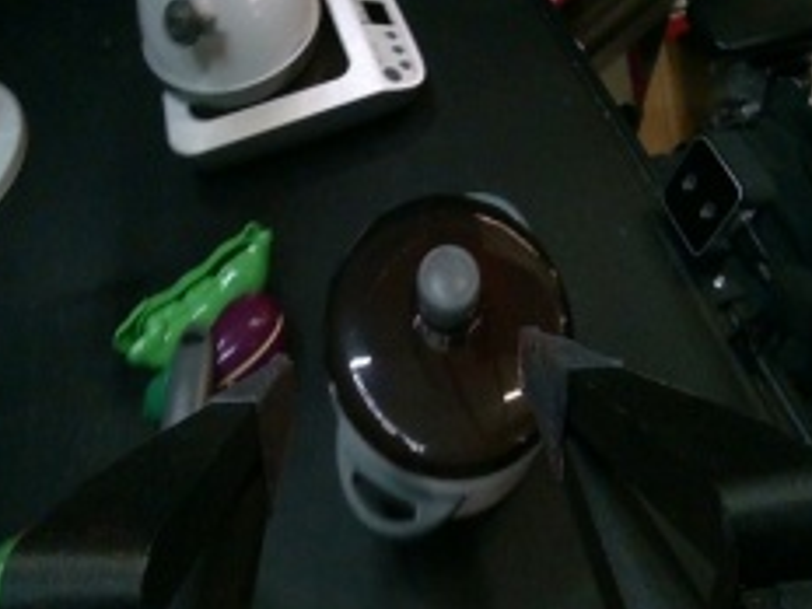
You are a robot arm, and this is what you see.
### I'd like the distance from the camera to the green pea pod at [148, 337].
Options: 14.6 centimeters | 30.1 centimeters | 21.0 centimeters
30.1 centimeters

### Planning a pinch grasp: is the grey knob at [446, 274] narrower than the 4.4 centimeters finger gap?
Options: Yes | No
Yes

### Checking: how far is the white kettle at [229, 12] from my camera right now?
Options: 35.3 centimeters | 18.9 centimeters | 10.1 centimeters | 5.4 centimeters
35.3 centimeters

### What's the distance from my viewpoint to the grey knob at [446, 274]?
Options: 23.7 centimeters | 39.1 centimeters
23.7 centimeters

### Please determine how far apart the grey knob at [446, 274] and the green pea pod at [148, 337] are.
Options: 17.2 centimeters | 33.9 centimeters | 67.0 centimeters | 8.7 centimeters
17.2 centimeters

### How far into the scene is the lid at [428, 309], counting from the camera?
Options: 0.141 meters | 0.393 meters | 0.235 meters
0.235 meters

